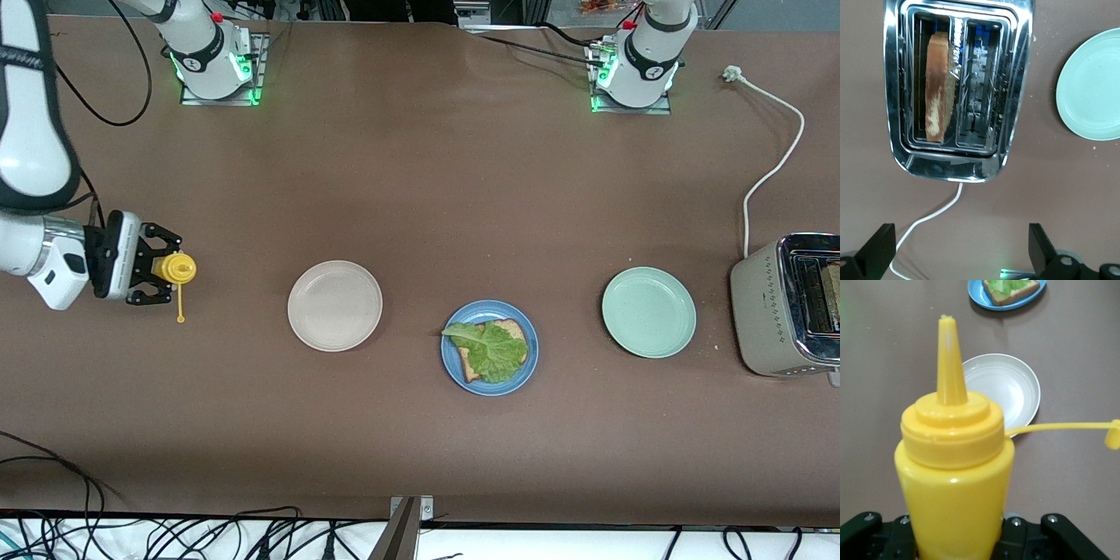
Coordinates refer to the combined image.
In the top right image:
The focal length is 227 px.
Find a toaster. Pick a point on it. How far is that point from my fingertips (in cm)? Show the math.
Where the fingertips would meet: at (963, 227), depth ≈ 16.4 cm
Toaster: at (957, 87), depth ≈ 25.2 cm
Ahead = object depth - fingertip depth = 25.2 - 16.4 = 8.8 cm
Right of the fingertips ≈ -1.1 cm
Down from the fingertips ≈ -12.4 cm
Distance = √(ahead² + right² + down²) = √(8.8² + (-1.1)² + (-12.4)²) = 15.2 cm
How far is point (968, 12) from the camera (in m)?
0.217
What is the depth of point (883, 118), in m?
0.451
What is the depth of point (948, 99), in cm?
22.8
